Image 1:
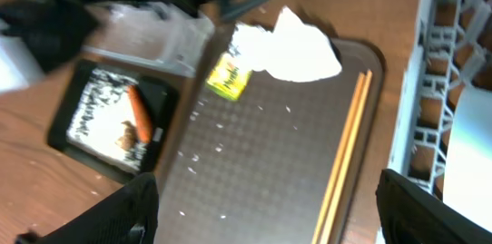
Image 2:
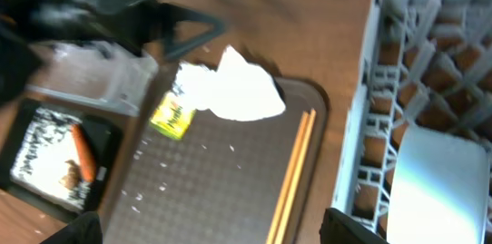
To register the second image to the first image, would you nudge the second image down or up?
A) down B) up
B)
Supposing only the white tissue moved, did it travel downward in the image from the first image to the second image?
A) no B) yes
B)
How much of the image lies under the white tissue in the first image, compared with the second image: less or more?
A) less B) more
B)
